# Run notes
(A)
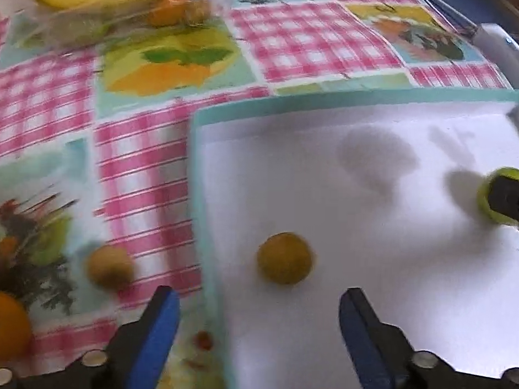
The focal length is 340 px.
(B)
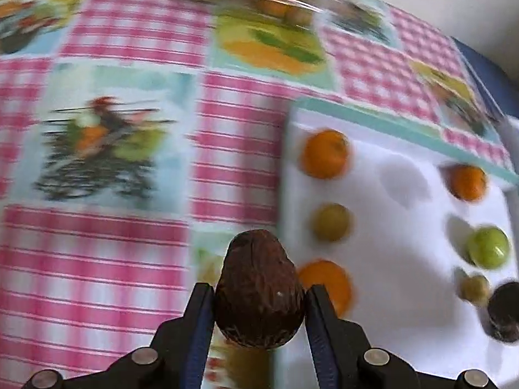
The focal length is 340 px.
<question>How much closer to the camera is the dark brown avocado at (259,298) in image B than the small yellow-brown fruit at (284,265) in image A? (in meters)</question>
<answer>0.046 meters.</answer>
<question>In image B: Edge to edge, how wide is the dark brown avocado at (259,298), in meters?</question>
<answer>0.031 meters.</answer>
